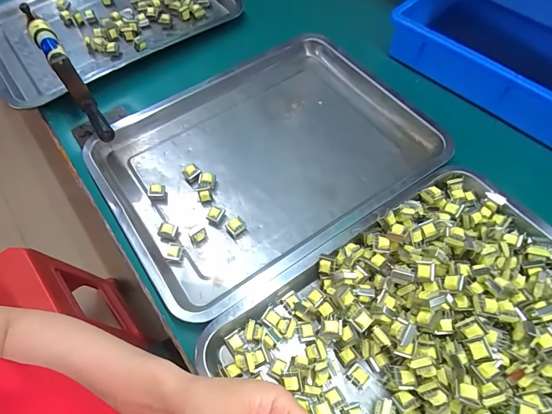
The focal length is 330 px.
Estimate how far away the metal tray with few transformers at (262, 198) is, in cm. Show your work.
Opposite edges: (158, 294), (438, 129)
True size ≈ 42.1 cm
Size in the image = √((438 - 158)² + (294 - 129)²) = 325 px
Depth = focal length · true size / size in the image = 330 · 42.1 / 325 = 42.7 cm
